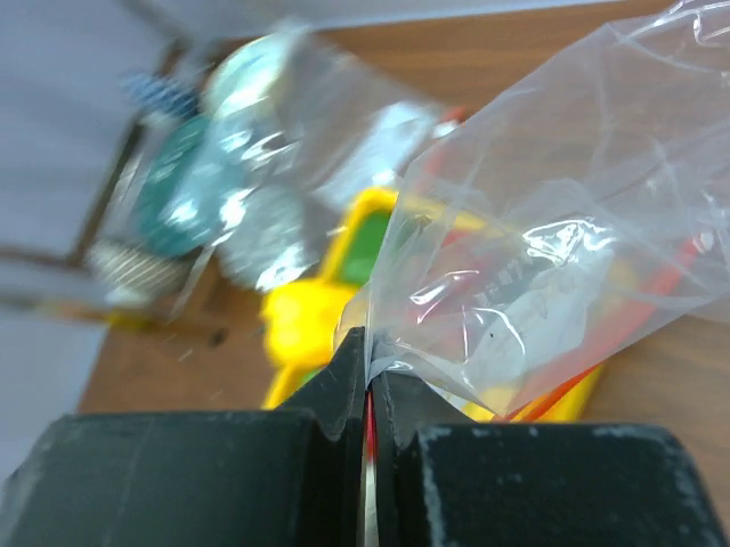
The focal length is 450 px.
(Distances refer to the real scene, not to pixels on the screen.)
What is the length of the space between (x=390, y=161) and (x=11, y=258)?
55.8 centimetres

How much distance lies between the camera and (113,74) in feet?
2.13

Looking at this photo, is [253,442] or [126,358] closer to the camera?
[253,442]

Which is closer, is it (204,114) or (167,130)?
(204,114)

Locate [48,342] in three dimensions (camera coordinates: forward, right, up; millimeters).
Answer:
(691, -507, -96)

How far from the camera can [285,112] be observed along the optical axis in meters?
0.52

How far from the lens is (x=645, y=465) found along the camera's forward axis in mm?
31

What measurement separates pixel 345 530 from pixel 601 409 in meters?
0.33

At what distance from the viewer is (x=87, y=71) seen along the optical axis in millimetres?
626

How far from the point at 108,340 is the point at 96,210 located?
212 millimetres

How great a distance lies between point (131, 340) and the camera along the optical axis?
0.69 metres

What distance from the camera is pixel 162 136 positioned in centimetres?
69.3

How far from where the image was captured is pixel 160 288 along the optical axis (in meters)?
0.53

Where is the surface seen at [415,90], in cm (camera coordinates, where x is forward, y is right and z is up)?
(48.8, 4.5, 20.8)

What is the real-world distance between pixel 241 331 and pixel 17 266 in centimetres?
35.9

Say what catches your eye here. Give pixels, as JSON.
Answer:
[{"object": "zip-top bag", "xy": [548, 228]}]

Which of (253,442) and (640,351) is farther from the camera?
(640,351)

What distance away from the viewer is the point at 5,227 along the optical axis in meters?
0.61
